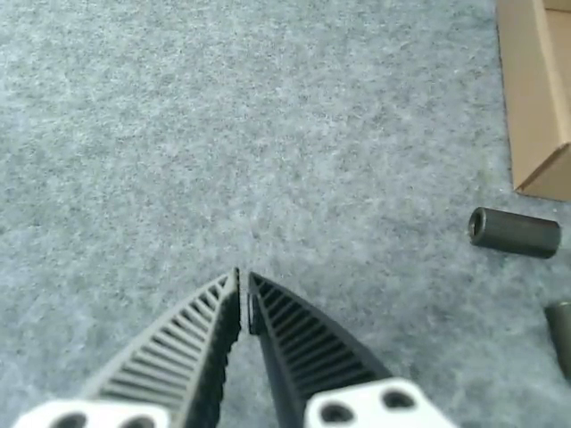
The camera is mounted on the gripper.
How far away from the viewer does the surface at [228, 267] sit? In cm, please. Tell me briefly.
About 18.3 centimetres from the camera.
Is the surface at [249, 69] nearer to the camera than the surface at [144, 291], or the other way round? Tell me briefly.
Closer: the surface at [144, 291]
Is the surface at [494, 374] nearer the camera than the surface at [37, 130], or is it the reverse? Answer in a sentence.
Pretty sure it's the surface at [494, 374].
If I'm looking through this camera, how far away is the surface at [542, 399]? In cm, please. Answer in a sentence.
I'd estimate 15.6 centimetres.
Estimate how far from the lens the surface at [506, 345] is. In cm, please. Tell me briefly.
Somewhere near 16.5 centimetres.
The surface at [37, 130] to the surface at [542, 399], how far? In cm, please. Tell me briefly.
About 27.4 centimetres apart.
